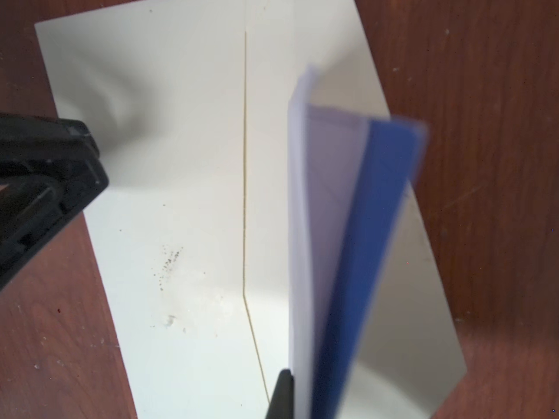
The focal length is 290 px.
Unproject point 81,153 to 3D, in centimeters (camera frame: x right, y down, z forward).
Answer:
(-6.1, -1.6, 9.5)

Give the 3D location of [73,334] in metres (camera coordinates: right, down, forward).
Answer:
(-0.122, 0.070, 0.179)

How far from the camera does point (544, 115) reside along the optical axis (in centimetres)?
8.1

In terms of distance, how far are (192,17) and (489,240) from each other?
0.125 metres

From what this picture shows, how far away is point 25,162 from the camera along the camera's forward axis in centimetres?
8.6

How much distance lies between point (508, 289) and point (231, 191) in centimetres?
10.5

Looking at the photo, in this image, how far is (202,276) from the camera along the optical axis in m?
0.135

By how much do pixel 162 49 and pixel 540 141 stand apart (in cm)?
13.0

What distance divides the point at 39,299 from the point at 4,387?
103 mm

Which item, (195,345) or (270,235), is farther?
(195,345)

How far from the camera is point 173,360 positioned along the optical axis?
0.511 feet

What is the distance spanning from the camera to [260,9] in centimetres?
9.9

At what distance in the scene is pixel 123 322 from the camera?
16.1 cm

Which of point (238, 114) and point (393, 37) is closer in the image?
point (393, 37)

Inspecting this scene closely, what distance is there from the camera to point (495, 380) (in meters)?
0.104

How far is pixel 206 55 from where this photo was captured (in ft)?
0.356

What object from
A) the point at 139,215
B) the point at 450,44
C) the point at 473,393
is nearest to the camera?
the point at 450,44

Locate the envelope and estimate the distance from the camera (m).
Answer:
(165, 145), 0.124 m
